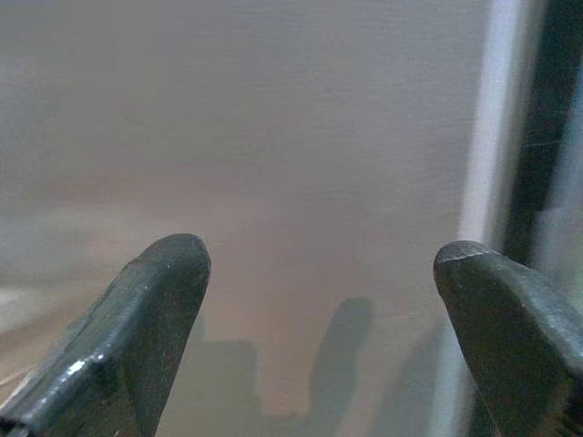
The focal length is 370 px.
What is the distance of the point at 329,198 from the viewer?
0.175 meters

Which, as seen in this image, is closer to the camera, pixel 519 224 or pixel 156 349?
pixel 156 349

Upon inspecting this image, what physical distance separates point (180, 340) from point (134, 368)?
0.069ft

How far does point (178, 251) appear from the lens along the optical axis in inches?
3.33

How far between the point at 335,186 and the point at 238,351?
0.122 meters

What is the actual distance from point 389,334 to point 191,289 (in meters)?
0.128

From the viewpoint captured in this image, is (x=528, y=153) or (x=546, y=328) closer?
(x=546, y=328)

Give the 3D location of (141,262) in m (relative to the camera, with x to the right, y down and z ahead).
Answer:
(-0.033, 0.010, 0.080)

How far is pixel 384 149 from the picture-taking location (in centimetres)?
16.1

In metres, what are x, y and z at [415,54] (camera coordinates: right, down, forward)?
(0.048, -0.066, 0.148)

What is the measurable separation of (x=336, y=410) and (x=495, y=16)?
8.14 inches

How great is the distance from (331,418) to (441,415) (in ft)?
0.205

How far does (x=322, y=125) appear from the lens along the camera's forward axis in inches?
6.59

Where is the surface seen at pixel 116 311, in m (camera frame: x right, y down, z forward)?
(-0.030, 0.016, 0.063)

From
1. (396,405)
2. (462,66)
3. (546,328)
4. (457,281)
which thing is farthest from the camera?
(396,405)

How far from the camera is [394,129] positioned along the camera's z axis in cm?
15.8

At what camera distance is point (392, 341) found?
0.187m

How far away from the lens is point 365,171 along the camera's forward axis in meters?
0.166

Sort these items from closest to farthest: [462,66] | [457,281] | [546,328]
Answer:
[546,328] → [457,281] → [462,66]

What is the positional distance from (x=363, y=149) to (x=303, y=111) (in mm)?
32

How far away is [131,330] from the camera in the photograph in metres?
0.061

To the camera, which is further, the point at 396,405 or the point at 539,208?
the point at 396,405

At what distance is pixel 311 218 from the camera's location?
0.595 feet
